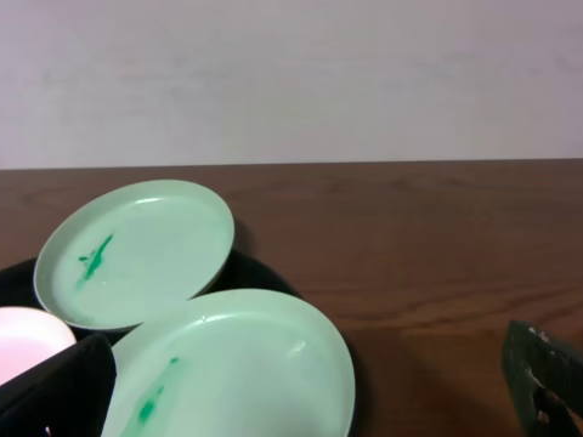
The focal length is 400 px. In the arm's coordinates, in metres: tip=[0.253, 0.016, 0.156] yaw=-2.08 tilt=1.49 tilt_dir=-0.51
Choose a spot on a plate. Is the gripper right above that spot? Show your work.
Plate: at (134, 255)
Going straight down, the gripper lands: below the picture
Offset right in the picture ≈ -0.166 m
Offset up in the picture ≈ 0.248 m
Picture right, in the arm's axes = (cos(yaw), sin(yaw)) = (cos(-2.08), sin(-2.08)) = (-0.487, -0.873)
Picture up, in the arm's axes = (-sin(yaw), cos(yaw)) = (0.873, -0.487)
Move = offset right × picture right + offset up × picture up = -0.166 × (-0.487, -0.873) + 0.248 × (0.873, -0.487) = (0.297, 0.024) m
New position = tip + move = (0.253, 0.016) + (0.297, 0.024) = (0.550, 0.040) m
Length of the move = √(0.297² + 0.024²) = 0.298 m
Lined up (within 0.02 m)? 0.298 ≥ 0.02, so no
